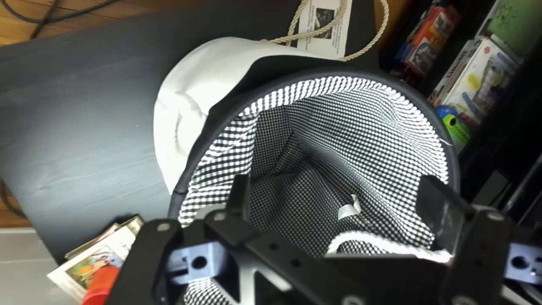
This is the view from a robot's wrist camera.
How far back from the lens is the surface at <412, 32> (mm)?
The depth is 1213 mm.
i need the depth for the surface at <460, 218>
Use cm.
The surface at <460, 218> sits about 12.5 cm away.
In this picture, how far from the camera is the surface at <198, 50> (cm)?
It's roughly 60.5 cm from the lens.
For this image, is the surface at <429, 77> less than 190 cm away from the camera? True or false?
true
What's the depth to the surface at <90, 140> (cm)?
Estimated at 66.4 cm.
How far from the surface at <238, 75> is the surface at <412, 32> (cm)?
I get 112.4 cm.
